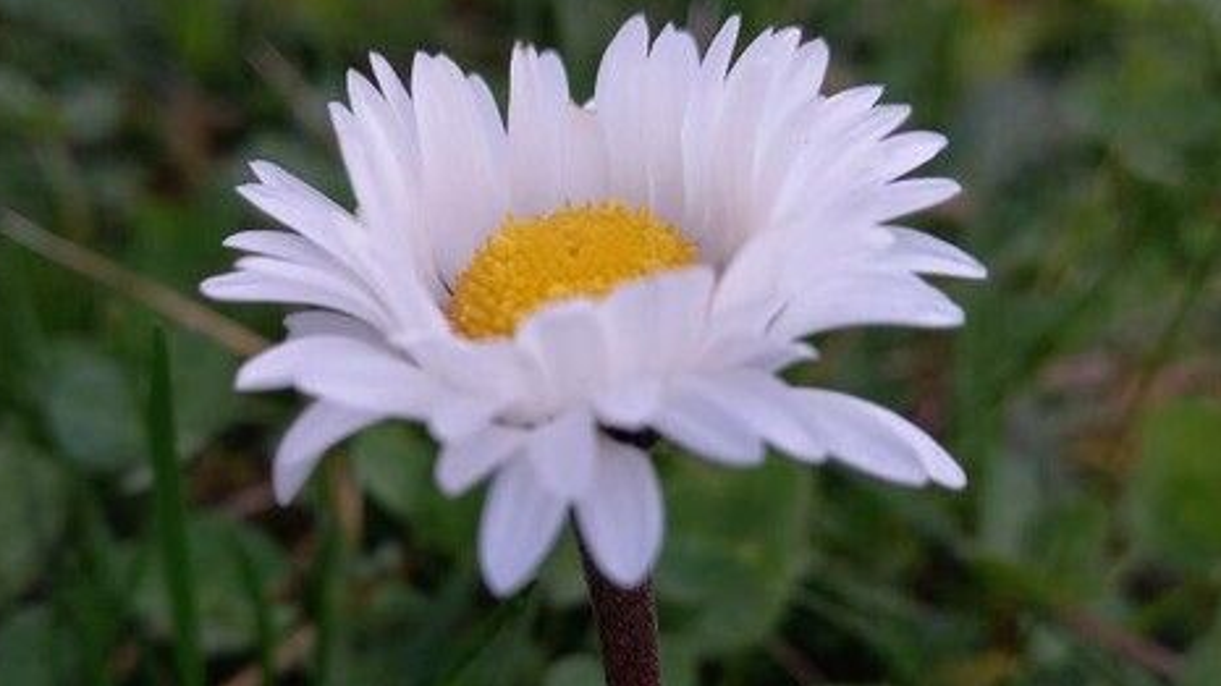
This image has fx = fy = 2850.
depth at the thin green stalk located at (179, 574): 0.115 meters
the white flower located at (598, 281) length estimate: 0.024 meters
